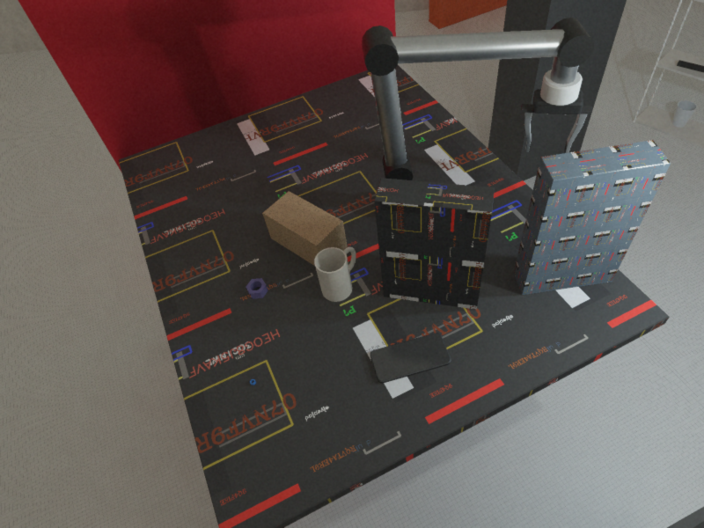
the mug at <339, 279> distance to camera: 40 inches
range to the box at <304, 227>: 43 inches
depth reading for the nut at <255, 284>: 44 inches
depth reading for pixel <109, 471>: 66 inches
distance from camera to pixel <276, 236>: 46 inches
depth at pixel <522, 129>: 82 inches
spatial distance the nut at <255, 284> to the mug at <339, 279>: 8 inches
